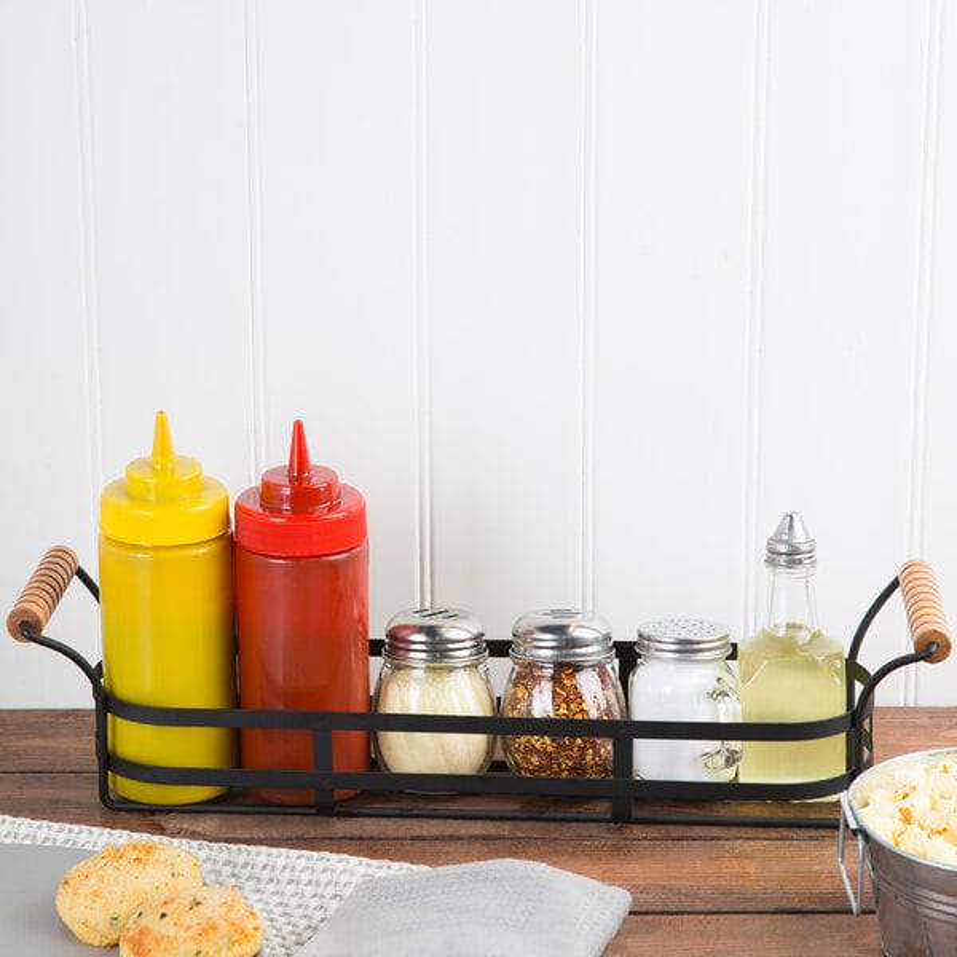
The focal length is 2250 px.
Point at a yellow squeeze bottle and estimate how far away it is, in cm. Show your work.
Position in the image: (166, 616)
Opposite edges: (163, 412), (173, 801)
Size in pixels = √((173 - 163)² + (801 - 412)²) = 389 px
Actual size ≈ 21.9 cm
Distance = focal length · actual size / size in pixels = 2250 · 21.9 / 389 = 126.7 cm
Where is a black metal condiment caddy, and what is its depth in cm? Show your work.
Position in the image: (500, 779)
Opposite edges: (98, 734), (870, 766)
Size in pixels = √((870 - 98)² + (766 - 734)²) = 773 px
Actual size ≈ 43.3 cm
Distance = focal length · actual size / size in pixels = 2250 · 43.3 / 773 = 126.0 cm
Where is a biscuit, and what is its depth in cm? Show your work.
Position in the image: (120, 886)
Opposite edges: (61, 916), (190, 850)
Size in pixels = √((190 - 61)² + (916 - 850)²) = 145 px
Actual size ≈ 7.3 cm
Distance = focal length · actual size / size in pixels = 2250 · 7.3 / 145 = 113.3 cm
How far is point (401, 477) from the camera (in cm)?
141.8
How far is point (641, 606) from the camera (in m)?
1.429
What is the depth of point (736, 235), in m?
1.386
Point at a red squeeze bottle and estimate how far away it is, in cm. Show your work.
Position in the image: (302, 611)
Opposite edges: (302, 423), (302, 803)
Size in pixels = 803 - 423 = 380 px
Actual size ≈ 21.3 cm
Distance = focal length · actual size / size in pixels = 2250 · 21.3 / 380 = 126.1 cm
